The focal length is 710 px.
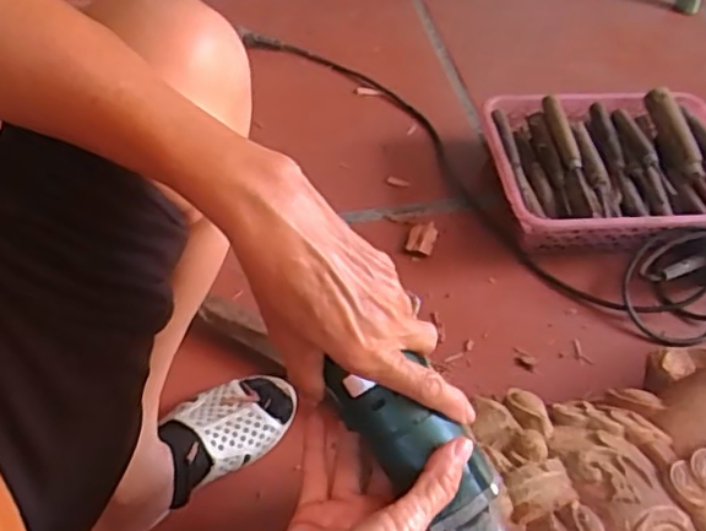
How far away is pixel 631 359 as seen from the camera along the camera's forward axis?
77.9 centimetres

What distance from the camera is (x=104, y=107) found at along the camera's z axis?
34.9cm

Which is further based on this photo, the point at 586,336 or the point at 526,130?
the point at 526,130

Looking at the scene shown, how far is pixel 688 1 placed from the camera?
1.277 metres

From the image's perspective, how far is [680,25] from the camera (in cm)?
125.6

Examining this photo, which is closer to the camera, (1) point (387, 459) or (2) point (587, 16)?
(1) point (387, 459)

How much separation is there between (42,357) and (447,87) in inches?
31.06

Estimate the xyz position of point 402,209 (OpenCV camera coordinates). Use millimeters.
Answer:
(65, -73, 925)

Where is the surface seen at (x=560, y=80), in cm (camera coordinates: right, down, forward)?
(36.4, -32.4, 124.7)

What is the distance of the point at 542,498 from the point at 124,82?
36.2cm

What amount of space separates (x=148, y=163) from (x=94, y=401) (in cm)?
16.1

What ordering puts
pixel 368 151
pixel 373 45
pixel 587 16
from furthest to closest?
pixel 587 16
pixel 373 45
pixel 368 151

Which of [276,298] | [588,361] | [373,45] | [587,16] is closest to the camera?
[276,298]

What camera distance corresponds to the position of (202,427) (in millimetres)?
653

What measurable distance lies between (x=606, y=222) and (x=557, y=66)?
533 millimetres

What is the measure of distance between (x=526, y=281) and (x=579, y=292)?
63 mm

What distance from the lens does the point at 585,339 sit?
0.806 m

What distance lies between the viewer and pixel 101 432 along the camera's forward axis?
17.42 inches

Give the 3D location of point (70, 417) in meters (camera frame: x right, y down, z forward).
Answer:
(-0.167, 0.090, 0.422)

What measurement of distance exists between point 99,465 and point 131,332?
93mm

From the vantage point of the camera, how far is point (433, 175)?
3.109ft

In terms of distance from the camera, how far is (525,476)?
18.84 inches

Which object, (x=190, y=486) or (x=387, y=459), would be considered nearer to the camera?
(x=387, y=459)
